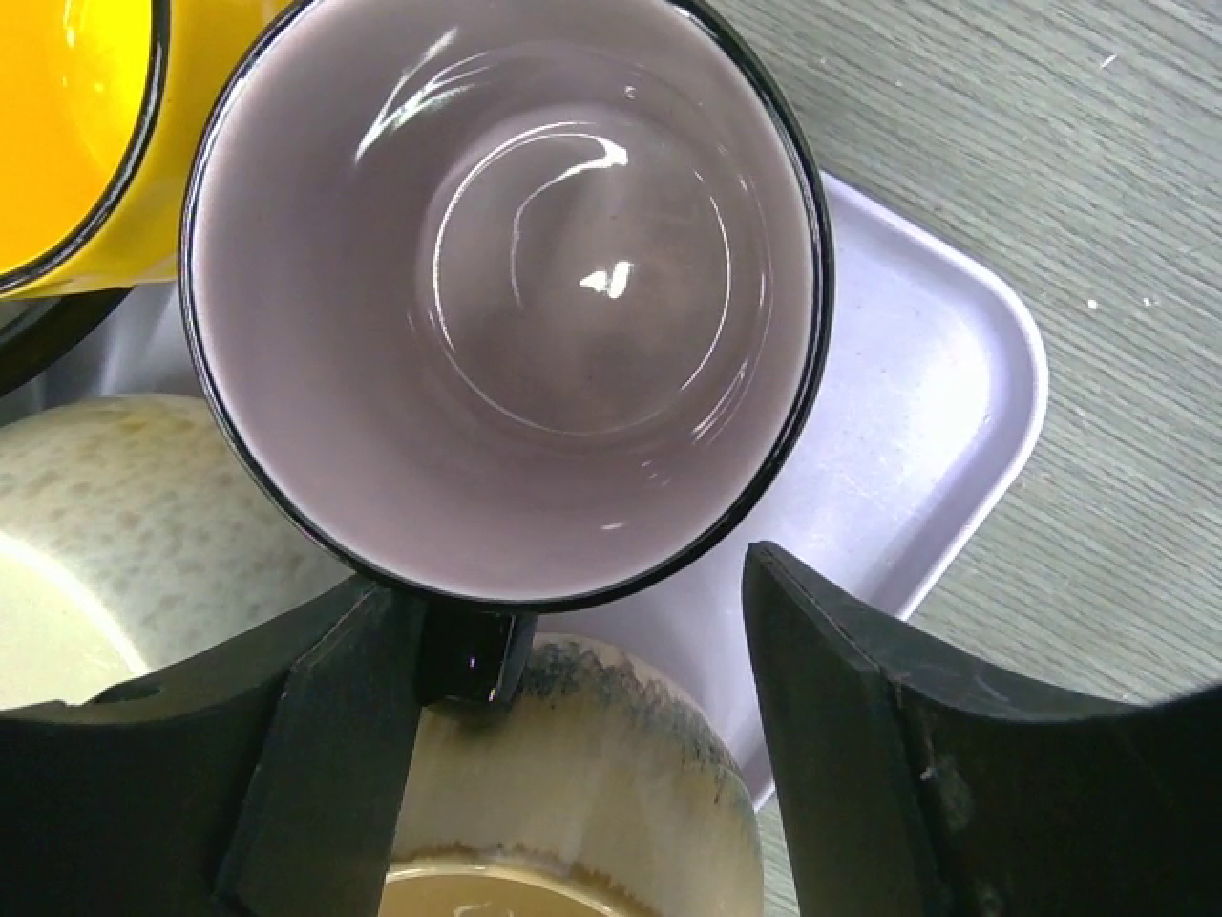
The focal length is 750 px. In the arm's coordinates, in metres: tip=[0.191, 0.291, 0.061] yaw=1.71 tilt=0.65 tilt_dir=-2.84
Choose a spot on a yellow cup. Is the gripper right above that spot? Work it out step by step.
Yellow cup: at (111, 85)
Going straight down, the gripper lands at: (614, 493)
Gap right in the picture ≈ -0.111 m
Gap up in the picture ≈ 0.096 m
Picture right, in the arm's axes = (cos(yaw), sin(yaw)) = (cos(1.71), sin(1.71)) = (-0.139, 0.990)
Picture up, in the arm's axes = (-sin(yaw), cos(yaw)) = (-0.990, -0.139)
Move = gap right × picture right + gap up × picture up = -0.111 × (-0.139, 0.990) + 0.096 × (-0.990, -0.139) = (-0.080, -0.123) m
Target = tip + move = (0.191, 0.291) + (-0.080, -0.123) = (0.111, 0.168) m
Length of the move = √((-0.080)² + (-0.123)²) = 0.147 m
Lined up (within 0.02 m)? 0.147 ≥ 0.02, so no
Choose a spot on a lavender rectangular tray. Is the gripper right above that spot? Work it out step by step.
Lavender rectangular tray: at (927, 419)
Going straight down, the gripper lands at: (614, 493)
Gap right in the picture ≈ 0.076 m
Gap up in the picture ≈ 0.022 m
Picture right, in the arm's axes = (cos(yaw), sin(yaw)) = (cos(1.71), sin(1.71)) = (-0.139, 0.990)
Picture up, in the arm's axes = (-sin(yaw), cos(yaw)) = (-0.990, -0.139)
Move = gap right × picture right + gap up × picture up = 0.076 × (-0.139, 0.990) + 0.022 × (-0.990, -0.139) = (-0.032, 0.072) m
Target = tip + move = (0.191, 0.291) + (-0.032, 0.072) = (0.159, 0.363) m
Length of the move = √((-0.032)² + 0.072²) = 0.079 m
Lined up (within 0.02 m)? 0.079 ≥ 0.02, so no
